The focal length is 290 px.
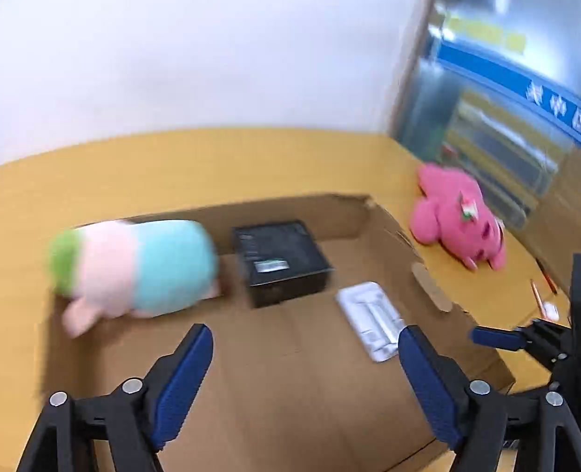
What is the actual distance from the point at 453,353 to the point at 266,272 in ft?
0.83

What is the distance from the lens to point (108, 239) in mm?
231

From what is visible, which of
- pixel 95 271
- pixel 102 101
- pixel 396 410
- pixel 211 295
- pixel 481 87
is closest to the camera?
pixel 95 271

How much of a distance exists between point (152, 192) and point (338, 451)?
0.50m

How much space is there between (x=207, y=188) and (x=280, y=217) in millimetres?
199

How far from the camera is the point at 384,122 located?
0.98m

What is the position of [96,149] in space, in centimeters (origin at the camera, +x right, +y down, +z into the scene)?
(-51.1, -23.1, 59.8)

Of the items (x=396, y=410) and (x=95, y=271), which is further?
(x=396, y=410)

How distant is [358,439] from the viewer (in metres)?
0.23

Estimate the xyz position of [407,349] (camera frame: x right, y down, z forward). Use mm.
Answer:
(46, 45, 100)

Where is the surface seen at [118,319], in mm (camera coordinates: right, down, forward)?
(-202, 94, 278)

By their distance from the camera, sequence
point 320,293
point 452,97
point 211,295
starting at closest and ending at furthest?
point 211,295 < point 320,293 < point 452,97

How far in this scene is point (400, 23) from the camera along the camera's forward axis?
0.71 meters

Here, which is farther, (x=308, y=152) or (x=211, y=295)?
(x=308, y=152)

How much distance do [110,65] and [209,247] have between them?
645 mm

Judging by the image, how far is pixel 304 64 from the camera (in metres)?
0.74

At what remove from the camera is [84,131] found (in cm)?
61.2

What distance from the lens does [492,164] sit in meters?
0.69

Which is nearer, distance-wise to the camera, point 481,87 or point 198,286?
point 198,286

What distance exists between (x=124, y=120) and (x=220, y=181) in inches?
15.96

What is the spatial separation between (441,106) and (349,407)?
3.209 feet

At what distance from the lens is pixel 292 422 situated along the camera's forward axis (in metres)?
0.23

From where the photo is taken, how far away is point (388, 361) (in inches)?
11.84
